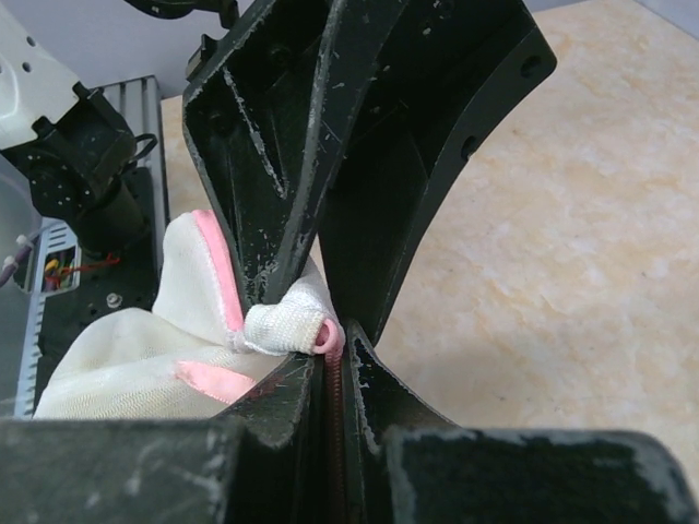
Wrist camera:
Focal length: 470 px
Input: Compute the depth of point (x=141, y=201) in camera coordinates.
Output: 49.8 cm
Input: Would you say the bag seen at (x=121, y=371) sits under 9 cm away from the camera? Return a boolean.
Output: false
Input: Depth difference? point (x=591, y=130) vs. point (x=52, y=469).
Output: 50.0 cm
